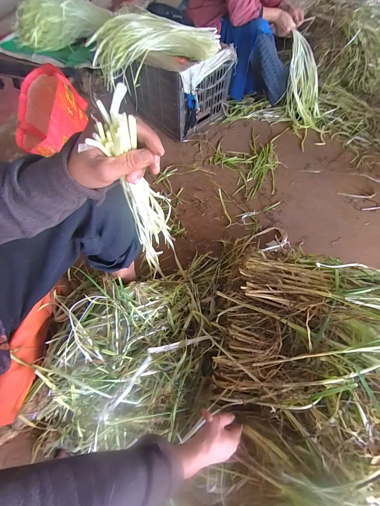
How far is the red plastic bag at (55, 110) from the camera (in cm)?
67.3
